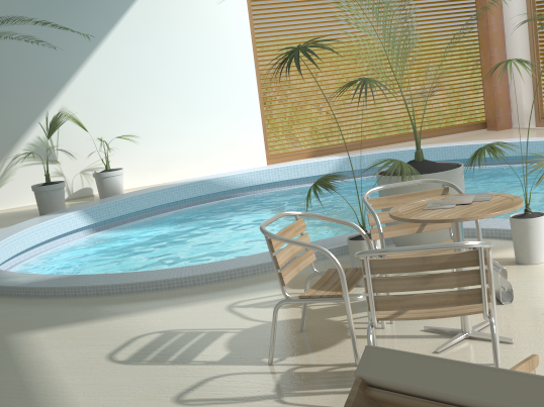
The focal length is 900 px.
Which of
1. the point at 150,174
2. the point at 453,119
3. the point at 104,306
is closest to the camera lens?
the point at 104,306

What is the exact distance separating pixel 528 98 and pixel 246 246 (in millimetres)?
7198

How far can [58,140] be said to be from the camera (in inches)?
485

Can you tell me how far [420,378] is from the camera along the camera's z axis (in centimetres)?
204

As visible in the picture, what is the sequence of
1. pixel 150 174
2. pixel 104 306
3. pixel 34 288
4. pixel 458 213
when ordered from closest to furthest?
1. pixel 458 213
2. pixel 104 306
3. pixel 34 288
4. pixel 150 174

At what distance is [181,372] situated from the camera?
190 inches

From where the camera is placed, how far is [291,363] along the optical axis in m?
4.73

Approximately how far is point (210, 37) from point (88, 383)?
8.78 m

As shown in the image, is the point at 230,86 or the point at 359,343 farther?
the point at 230,86

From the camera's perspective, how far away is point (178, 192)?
12021mm

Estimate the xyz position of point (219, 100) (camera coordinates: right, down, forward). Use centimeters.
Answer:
(-75, -150, 1310)

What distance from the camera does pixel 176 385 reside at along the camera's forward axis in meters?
4.63

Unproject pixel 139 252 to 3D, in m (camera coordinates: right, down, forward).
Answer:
(-1.39, 0.52, 9.52)

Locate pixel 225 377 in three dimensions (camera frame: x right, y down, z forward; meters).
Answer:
(-0.23, 0.89, 4.65)

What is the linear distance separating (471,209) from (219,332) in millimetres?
1786

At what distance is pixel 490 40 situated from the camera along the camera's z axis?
14.4 m

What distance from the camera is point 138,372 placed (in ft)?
16.1

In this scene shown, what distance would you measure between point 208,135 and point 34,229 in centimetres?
373

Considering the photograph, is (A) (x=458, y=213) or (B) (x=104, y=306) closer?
(A) (x=458, y=213)

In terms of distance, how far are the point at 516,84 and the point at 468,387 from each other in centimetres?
1319

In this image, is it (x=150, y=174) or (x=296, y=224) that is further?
(x=150, y=174)

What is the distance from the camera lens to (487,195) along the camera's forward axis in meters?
4.80

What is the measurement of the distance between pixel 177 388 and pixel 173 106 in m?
8.63
